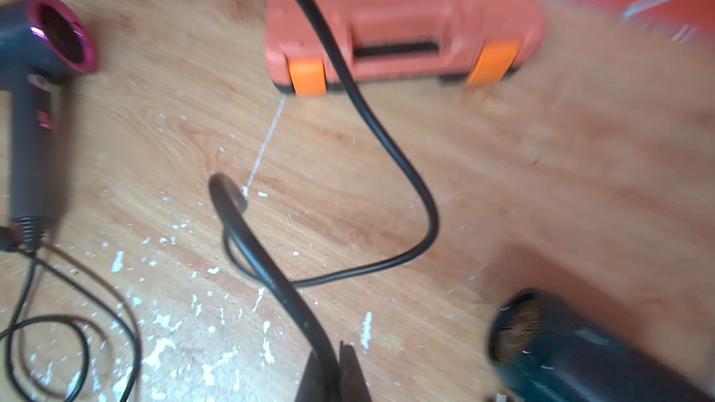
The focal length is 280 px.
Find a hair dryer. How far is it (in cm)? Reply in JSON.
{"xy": [19, 45], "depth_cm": 29.1}
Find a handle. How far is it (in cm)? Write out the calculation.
Position in the image: (33, 131)
Edges: (31, 249), (32, 67)
Size in pixels = √((32 - 31)² + (249 - 67)²) = 182 px
Real size ≈ 18.7 cm
Distance = focal length × real size / size in pixels = 280 × 18.7 / 182 = 28.8 cm
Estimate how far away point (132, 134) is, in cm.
32.2
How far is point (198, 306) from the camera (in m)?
0.26
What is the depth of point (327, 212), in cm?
27.8
